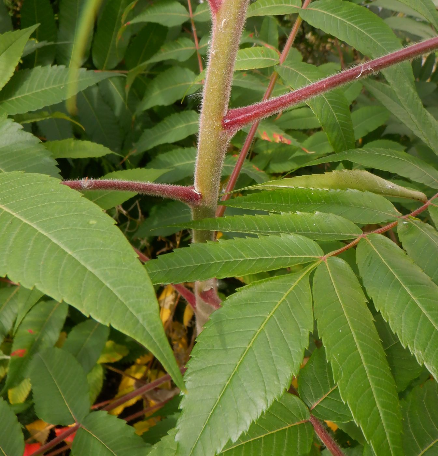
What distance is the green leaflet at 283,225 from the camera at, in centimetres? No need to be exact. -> 30
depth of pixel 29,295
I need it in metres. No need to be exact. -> 0.40
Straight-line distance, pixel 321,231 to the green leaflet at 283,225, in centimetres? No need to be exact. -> 2
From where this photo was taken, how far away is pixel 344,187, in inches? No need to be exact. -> 12
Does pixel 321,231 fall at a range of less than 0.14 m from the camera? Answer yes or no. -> no
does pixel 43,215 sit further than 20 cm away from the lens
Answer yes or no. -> yes
